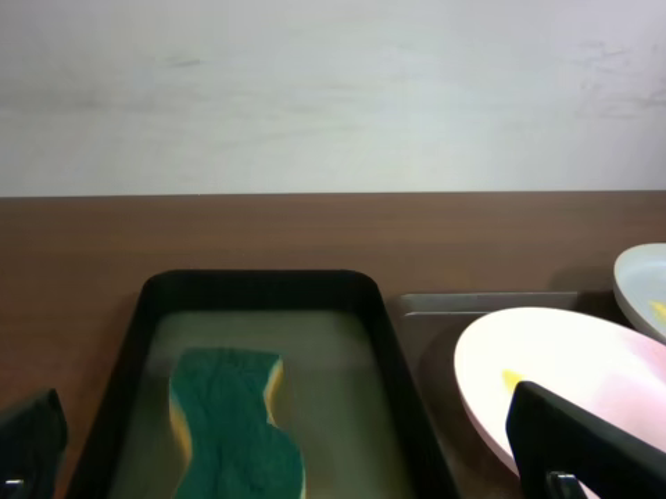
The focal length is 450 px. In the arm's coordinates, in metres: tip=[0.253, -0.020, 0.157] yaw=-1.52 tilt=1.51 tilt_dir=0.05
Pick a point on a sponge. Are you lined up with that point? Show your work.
Sponge: pixel (240, 452)
Spot straight below the gripper: below the picture
Offset right in the picture ≈ -0.020 m
Offset up in the picture ≈ 0.089 m
Picture right, in the arm's axes = (cos(yaw), sin(yaw)) = (cos(-1.52), sin(-1.52)) = (0.051, -0.999)
Picture up, in the arm's axes = (-sin(yaw), cos(yaw)) = (0.999, 0.051)
Move = offset right * picture right + offset up * picture up = -0.020 * (0.051, -0.999) + 0.089 * (0.999, 0.051) = (0.088, 0.025) m
Target = tip + move = (0.253, -0.020) + (0.088, 0.025) = (0.341, 0.005) m
Length of the move = sqrt(0.088^2 + 0.025^2) = 0.091 m
Lined up (within 0.02 m)? 0.091 >= 0.02, so no
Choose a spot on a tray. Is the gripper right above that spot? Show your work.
Tray: pixel (308, 316)
Spot straight below the gripper: below the picture
Offset right in the picture ≈ 0.023 m
Offset up in the picture ≈ 0.243 m
Picture right, in the arm's axes = (cos(yaw), sin(yaw)) = (cos(-1.52), sin(-1.52)) = (0.051, -0.999)
Picture up, in the arm's axes = (-sin(yaw), cos(yaw)) = (0.999, 0.051)
Move = offset right * picture right + offset up * picture up = 0.023 * (0.051, -0.999) + 0.243 * (0.999, 0.051) = (0.244, -0.011) m
Target = tip + move = (0.253, -0.020) + (0.244, -0.011) = (0.497, -0.031) m
Length of the move = sqrt(0.244^2 + (-0.011)^2) = 0.244 m
Lined up (within 0.02 m)? 0.244 >= 0.02, so no
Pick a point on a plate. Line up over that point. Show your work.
Plate: pixel (608, 368)
Spot straight below the gripper: below the picture
Offset right in the picture ≈ 0.253 m
Offset up in the picture ≈ 0.188 m
Picture right, in the arm's axes = (cos(yaw), sin(yaw)) = (cos(-1.52), sin(-1.52)) = (0.051, -0.999)
Picture up, in the arm's axes = (-sin(yaw), cos(yaw)) = (0.999, 0.051)
Move = offset right * picture right + offset up * picture up = 0.253 * (0.051, -0.999) + 0.188 * (0.999, 0.051) = (0.201, -0.243) m
Target = tip + move = (0.253, -0.020) + (0.201, -0.243) = (0.454, -0.263) m
Length of the move = sqrt(0.201^2 + (-0.243)^2) = 0.315 m
Lined up to begin with (within 0.02 m)? 0.315 >= 0.02, so no
